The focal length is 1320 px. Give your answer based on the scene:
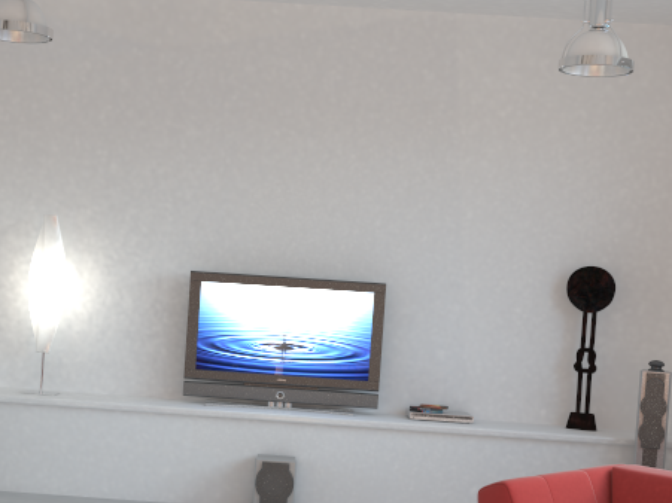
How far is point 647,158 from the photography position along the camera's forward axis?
9507 millimetres

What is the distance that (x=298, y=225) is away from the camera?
9408 mm

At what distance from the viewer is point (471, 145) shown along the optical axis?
9.46 meters

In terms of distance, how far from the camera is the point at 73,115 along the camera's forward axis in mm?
9376

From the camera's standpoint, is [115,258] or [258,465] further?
[115,258]

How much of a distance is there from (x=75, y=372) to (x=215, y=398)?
1020 millimetres

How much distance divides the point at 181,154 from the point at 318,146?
974 millimetres

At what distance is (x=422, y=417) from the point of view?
29.6 ft

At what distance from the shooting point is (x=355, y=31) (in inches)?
372

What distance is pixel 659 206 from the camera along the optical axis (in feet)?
31.2

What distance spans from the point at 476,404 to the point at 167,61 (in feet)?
10.7

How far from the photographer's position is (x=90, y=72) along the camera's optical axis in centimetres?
939

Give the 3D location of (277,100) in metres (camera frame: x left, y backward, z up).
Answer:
(0.42, -9.43, 1.07)

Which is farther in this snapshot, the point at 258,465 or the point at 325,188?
the point at 325,188

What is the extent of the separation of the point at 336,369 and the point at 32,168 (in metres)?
2.59

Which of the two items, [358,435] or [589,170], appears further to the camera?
[589,170]

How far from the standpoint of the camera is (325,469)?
8.76 metres

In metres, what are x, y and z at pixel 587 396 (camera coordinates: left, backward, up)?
(-1.73, -9.20, -1.00)

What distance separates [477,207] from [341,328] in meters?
1.30

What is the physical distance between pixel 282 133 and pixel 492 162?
4.90 feet

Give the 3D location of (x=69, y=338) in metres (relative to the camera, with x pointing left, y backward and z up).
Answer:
(1.91, -9.33, -0.62)
